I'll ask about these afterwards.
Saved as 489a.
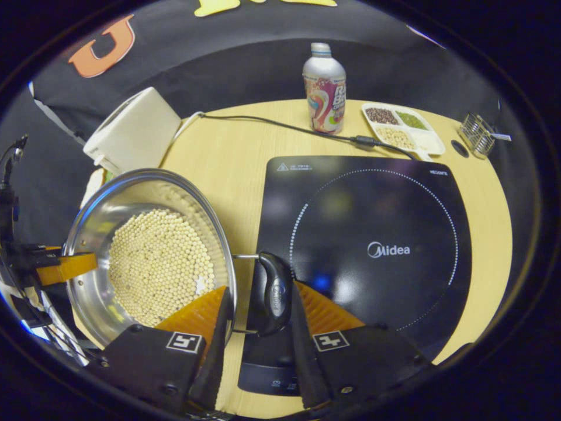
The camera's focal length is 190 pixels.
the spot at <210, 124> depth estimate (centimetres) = 39.0
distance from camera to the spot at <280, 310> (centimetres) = 12.0
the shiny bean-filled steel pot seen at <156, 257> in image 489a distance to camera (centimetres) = 19.5
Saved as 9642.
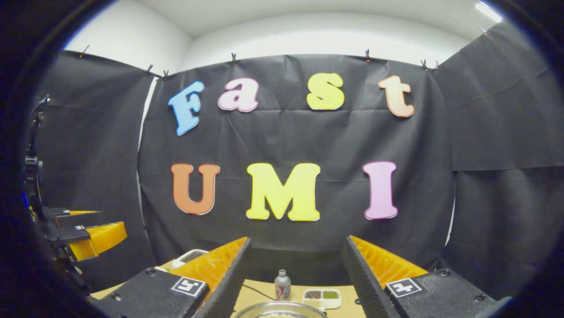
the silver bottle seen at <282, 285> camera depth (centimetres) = 53.3
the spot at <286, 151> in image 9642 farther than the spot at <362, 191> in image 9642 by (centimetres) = 12.1
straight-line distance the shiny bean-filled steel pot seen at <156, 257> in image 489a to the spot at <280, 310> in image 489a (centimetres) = 17.5
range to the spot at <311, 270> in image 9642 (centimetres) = 74.8
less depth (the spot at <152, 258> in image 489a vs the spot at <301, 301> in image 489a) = spot at <301, 301> in image 489a
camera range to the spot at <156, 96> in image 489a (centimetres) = 29.2
